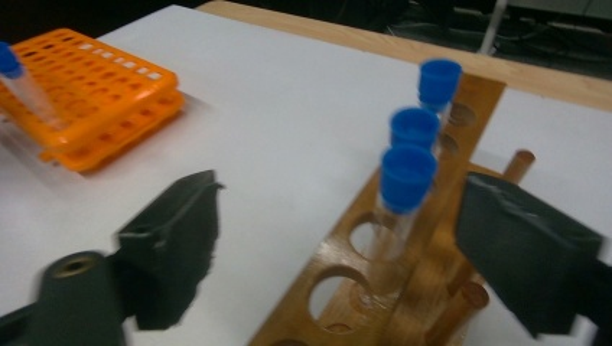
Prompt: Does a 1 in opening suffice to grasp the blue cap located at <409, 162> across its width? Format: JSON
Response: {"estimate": true}

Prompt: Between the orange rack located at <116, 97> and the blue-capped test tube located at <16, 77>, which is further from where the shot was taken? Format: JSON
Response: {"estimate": "orange rack"}

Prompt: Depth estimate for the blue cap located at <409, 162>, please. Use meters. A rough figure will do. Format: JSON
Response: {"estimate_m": 0.10}

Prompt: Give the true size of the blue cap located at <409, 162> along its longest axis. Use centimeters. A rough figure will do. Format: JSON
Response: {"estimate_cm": 2}

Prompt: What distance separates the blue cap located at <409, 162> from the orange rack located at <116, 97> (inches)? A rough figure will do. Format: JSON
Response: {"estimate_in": 11}

